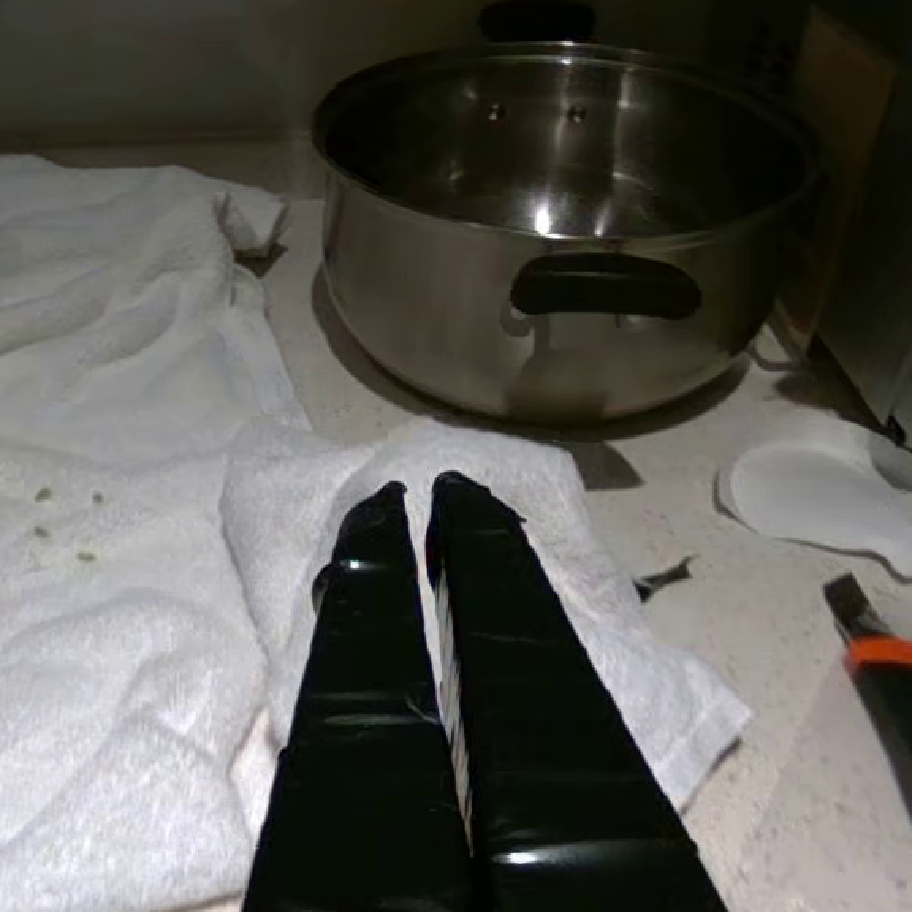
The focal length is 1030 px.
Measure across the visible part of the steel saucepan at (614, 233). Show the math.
Physical span ≈ 21.8 cm
Opposite edges: (325, 233), (789, 233)
Span in pixels = 789 − 325 = 464 px
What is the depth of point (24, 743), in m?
0.372
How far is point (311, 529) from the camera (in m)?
0.406
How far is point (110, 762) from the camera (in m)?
0.358
